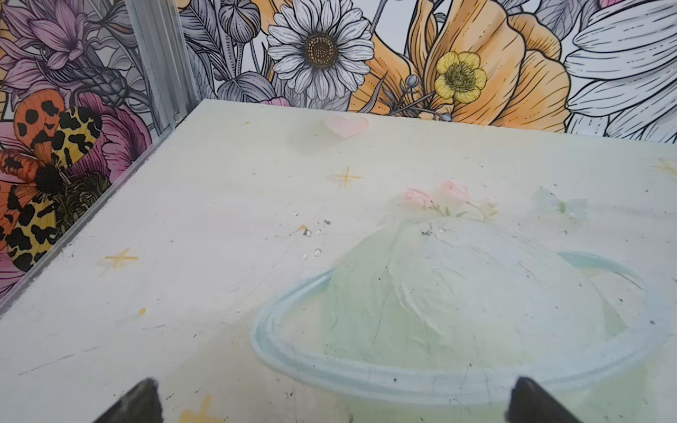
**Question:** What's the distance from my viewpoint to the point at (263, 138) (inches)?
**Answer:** 15.1

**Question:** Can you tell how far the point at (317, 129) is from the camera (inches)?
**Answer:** 15.8

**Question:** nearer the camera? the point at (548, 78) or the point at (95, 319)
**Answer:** point at (95, 319)

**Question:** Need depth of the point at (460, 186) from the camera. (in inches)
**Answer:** 13.1

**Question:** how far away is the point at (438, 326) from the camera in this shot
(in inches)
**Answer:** 8.9

